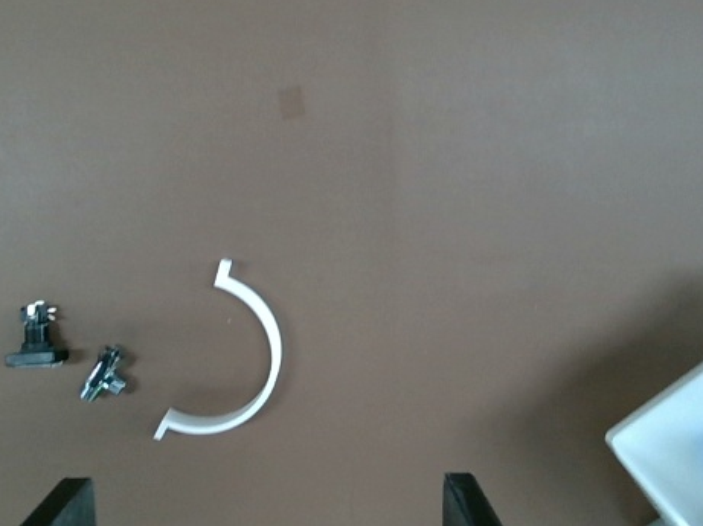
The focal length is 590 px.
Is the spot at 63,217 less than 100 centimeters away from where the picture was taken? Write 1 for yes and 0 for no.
1
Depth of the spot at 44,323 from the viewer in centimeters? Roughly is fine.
57 centimeters
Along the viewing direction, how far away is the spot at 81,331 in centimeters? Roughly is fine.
58 centimeters
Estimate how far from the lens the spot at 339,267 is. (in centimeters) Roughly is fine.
59 centimeters
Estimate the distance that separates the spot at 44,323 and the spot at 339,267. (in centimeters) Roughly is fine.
30 centimeters
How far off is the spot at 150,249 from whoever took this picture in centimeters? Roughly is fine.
58 centimeters
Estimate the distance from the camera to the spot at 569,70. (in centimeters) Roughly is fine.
57 centimeters
